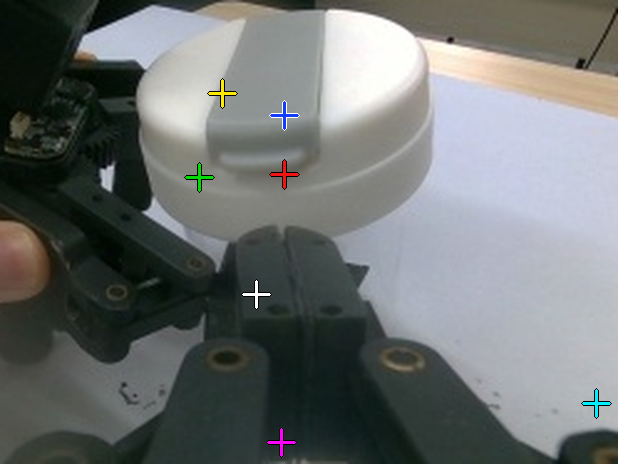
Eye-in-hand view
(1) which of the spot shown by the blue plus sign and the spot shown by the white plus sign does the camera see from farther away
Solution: the spot shown by the blue plus sign
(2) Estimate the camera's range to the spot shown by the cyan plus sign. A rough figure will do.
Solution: 20cm
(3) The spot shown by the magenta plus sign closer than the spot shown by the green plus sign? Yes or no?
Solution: yes
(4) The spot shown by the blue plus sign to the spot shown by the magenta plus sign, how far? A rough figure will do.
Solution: 7cm
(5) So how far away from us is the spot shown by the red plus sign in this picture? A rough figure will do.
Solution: 12cm
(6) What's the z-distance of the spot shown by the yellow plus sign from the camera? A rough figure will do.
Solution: 13cm
